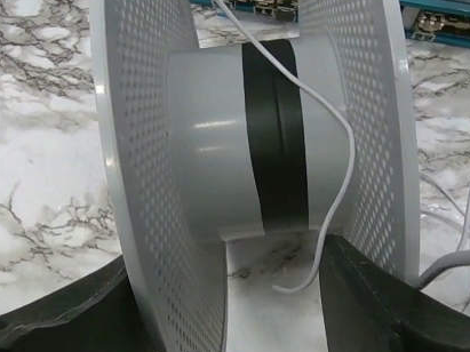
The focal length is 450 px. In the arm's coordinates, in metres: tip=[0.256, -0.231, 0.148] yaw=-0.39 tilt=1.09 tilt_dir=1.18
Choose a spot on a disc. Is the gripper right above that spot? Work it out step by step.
Disc: pixel (142, 22)
Where the gripper would land: (256, 266)
Error right in the picture ≈ -0.027 m
Error up in the picture ≈ 0.058 m
Picture right, in the arm's axes = (cos(yaw), sin(yaw)) = (cos(-0.39), sin(-0.39)) = (0.925, -0.380)
Picture up, in the arm's axes = (-sin(yaw), cos(yaw)) = (0.380, 0.925)
Move = error right · picture right + error up · picture up = -0.027 · (0.925, -0.380) + 0.058 · (0.380, 0.925) = (-0.003, 0.064) m
Goal = tip + move = (0.256, -0.231) + (-0.003, 0.064) = (0.253, -0.167) m
Distance to move = √((-0.003)² + 0.064²) = 0.064 m
Lined up (within 0.02 m)? 0.064 ≥ 0.02, so no
